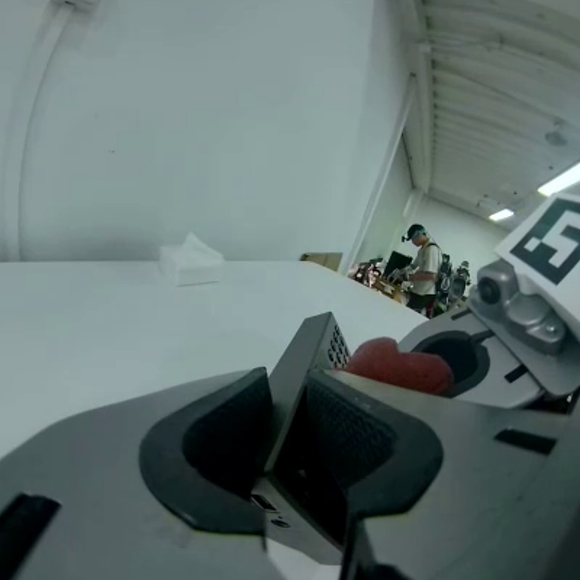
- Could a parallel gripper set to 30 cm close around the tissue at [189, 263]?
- Yep.
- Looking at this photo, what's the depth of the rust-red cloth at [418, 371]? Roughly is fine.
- 10 cm.
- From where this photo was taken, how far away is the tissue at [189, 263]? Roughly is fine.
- 38 cm.
